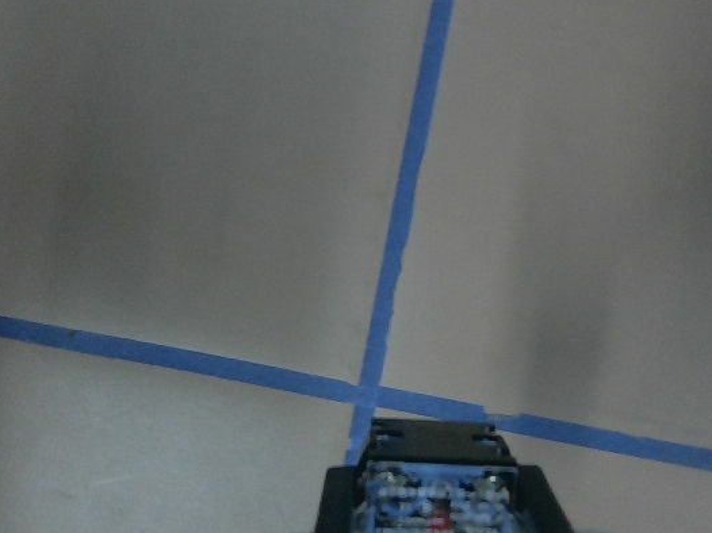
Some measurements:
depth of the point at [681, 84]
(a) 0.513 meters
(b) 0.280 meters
b
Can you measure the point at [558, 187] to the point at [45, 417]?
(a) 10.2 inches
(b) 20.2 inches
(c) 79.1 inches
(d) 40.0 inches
a
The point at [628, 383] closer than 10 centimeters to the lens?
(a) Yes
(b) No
b
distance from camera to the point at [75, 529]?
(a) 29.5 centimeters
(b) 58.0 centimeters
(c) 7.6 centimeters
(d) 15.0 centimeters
a
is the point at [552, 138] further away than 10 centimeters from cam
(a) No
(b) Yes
b
